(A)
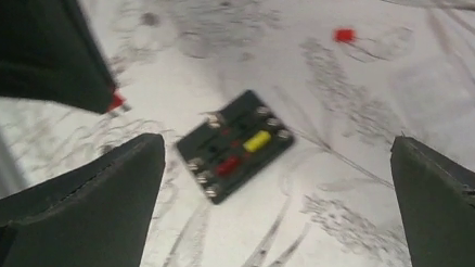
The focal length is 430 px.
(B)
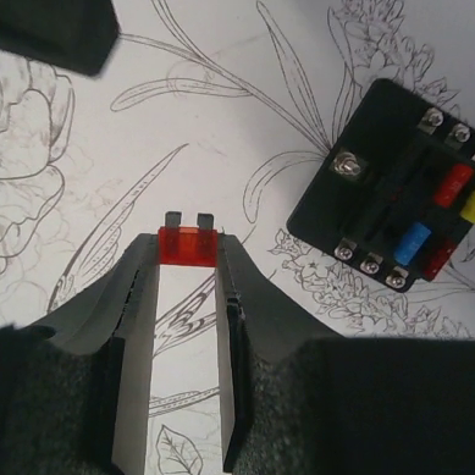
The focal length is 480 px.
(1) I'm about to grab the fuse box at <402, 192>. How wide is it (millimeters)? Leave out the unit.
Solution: 71
